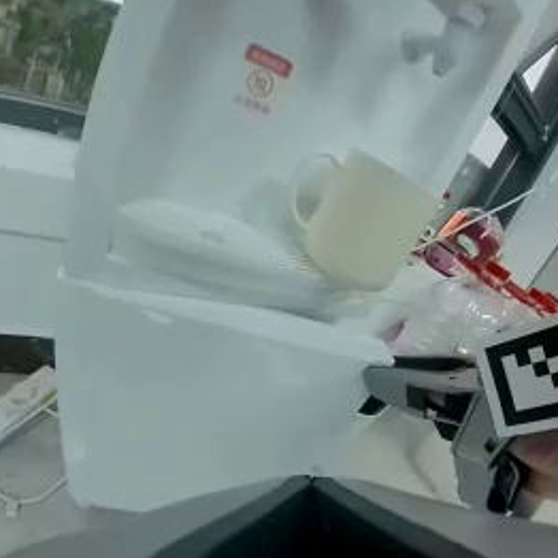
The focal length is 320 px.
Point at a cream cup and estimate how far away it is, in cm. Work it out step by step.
Location: (367, 218)
Edge pixels: (320, 269), (382, 162)
Size in the image = sqrt((382 - 320)^2 + (269 - 162)^2) = 124 px
Actual size: about 9.0 cm
Depth = focal length * actual size / size in the image = 320 * 9.0 / 124 = 23.2 cm
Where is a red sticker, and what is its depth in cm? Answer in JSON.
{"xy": [269, 81], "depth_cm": 19.7}
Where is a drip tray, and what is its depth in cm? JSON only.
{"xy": [197, 235], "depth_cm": 20.7}
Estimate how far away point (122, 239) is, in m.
0.194
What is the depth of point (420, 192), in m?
0.210
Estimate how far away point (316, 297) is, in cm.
27.7
